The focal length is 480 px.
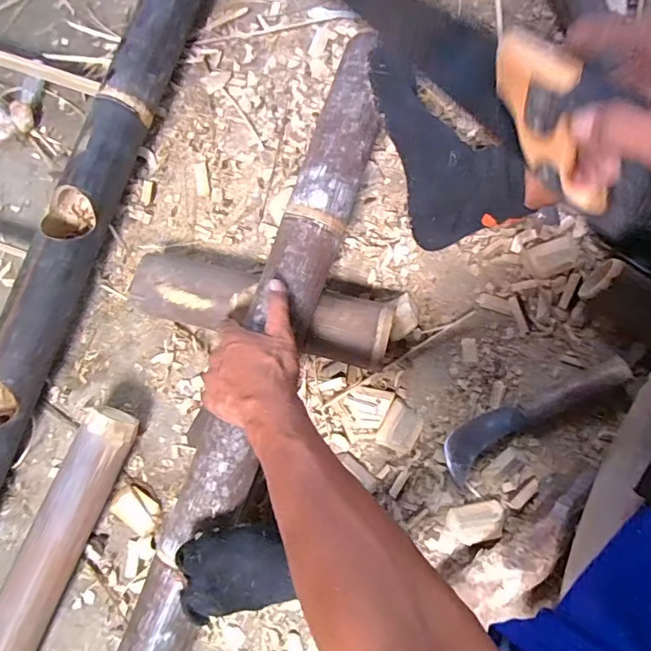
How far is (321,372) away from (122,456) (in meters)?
0.248

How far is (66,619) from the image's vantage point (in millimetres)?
561

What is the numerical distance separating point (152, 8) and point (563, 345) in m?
0.651

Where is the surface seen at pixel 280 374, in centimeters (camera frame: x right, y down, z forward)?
(-4.2, 4.5, 44.2)

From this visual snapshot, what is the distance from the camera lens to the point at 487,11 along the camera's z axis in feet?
2.169

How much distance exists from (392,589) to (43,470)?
0.488 metres

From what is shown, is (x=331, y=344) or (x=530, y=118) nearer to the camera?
(x=530, y=118)

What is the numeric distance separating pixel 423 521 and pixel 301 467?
11.24 inches

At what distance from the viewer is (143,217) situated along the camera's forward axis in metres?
0.623

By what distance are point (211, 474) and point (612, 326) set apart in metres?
0.497

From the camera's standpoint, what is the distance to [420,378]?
598 mm

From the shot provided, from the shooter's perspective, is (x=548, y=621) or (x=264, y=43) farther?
(x=264, y=43)

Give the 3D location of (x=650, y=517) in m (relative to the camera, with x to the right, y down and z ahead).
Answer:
(0.267, 0.158, 0.394)

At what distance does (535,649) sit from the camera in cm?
33.6

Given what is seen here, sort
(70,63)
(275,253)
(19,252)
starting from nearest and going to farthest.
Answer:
(275,253), (19,252), (70,63)

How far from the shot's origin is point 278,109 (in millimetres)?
648

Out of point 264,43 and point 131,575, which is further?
point 264,43

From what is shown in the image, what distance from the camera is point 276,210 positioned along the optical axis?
622 millimetres

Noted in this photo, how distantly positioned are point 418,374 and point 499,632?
0.967ft

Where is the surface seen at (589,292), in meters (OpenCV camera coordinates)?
(0.313, -0.039, 0.567)

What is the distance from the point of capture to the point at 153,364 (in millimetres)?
599

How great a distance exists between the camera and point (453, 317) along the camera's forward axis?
60.6 cm

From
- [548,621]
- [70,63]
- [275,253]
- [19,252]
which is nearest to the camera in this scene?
[548,621]
